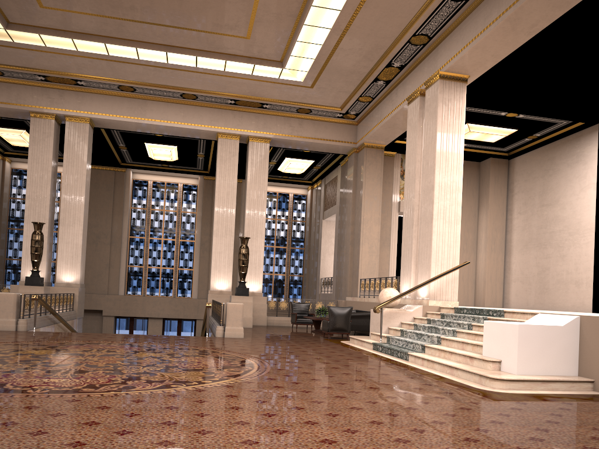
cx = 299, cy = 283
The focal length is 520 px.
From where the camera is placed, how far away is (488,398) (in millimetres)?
5756

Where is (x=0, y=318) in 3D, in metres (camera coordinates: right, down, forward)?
(-6.34, 0.75, 10.94)

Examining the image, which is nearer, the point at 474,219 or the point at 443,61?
the point at 443,61

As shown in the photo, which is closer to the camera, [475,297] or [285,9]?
[285,9]

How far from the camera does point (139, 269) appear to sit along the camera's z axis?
23.7 metres

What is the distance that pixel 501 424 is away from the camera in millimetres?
4508

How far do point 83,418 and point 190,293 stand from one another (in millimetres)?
20420

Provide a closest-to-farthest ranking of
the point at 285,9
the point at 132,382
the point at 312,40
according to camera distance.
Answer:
the point at 132,382
the point at 285,9
the point at 312,40

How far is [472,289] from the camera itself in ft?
62.5

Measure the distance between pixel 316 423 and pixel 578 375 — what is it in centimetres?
449

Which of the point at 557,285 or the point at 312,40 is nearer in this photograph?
the point at 312,40

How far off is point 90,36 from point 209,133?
193 inches

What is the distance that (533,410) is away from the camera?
5.19 metres

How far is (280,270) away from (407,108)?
40.2 feet

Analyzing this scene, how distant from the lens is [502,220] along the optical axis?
18571mm

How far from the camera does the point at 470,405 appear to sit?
5.31m

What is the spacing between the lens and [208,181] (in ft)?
78.0

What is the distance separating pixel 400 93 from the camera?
1427 centimetres

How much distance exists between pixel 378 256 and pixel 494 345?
34.4 feet

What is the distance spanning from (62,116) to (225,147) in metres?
5.15

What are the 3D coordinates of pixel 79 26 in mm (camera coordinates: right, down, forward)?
(-5450, -6363, 12752)

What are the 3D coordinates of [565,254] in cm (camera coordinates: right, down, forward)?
(808, -90, 1562)

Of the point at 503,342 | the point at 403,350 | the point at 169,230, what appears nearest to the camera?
the point at 503,342
